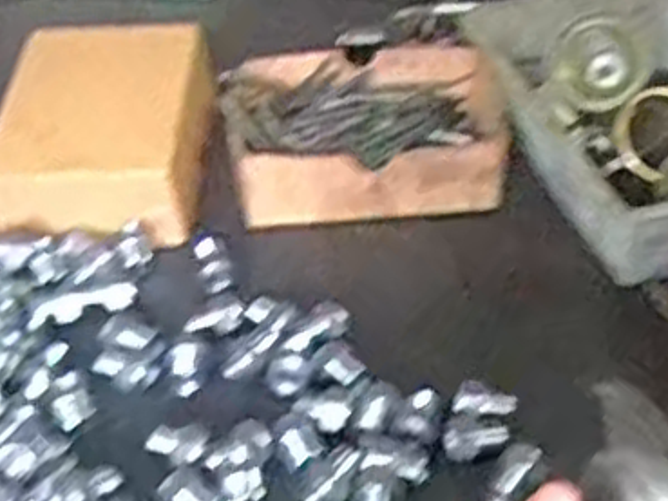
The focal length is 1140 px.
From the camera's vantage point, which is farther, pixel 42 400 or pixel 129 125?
pixel 129 125

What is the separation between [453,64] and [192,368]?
0.307 metres

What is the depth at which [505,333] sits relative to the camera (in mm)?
717

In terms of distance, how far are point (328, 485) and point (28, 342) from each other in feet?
0.644

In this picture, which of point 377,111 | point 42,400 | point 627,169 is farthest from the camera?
point 377,111

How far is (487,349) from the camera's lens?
72.2 centimetres

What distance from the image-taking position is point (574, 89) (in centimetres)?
78.1

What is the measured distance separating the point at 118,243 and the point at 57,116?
96mm

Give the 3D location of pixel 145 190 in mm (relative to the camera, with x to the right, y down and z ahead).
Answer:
(-113, -36, 689)

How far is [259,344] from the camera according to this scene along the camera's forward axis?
0.623m

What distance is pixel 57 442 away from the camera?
573 mm

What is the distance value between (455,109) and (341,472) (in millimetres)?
336

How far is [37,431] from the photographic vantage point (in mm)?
574

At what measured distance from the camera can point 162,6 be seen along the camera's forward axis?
985 mm

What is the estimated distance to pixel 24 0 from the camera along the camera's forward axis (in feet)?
3.242

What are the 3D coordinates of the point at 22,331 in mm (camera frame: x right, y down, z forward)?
(-168, 44, 624)

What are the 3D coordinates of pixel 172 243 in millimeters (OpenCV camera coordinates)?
(-98, -4, 701)

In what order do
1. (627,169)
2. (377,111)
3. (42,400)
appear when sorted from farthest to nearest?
(377,111)
(627,169)
(42,400)

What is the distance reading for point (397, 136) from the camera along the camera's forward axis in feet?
2.489

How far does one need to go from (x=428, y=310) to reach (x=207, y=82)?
0.210 m

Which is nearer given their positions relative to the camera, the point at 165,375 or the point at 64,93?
the point at 165,375

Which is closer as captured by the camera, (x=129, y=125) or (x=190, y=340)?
(x=190, y=340)

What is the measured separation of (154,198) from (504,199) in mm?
214
